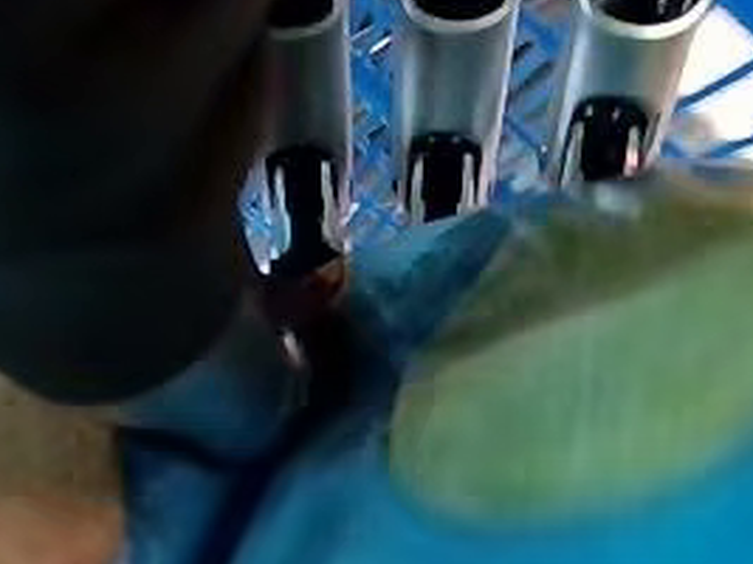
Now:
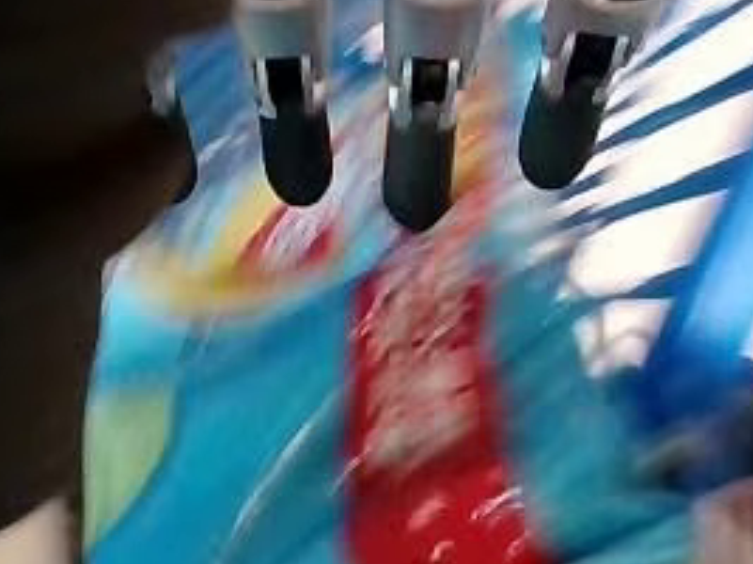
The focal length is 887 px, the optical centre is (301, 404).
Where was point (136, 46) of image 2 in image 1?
on the gripper
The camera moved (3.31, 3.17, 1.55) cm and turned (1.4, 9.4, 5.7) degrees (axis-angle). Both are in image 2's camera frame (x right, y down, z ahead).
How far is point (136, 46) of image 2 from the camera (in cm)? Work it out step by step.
Same point in image 1: it moves with the camera, so can't triangulate
Estimated depth ≈ 5.2 cm
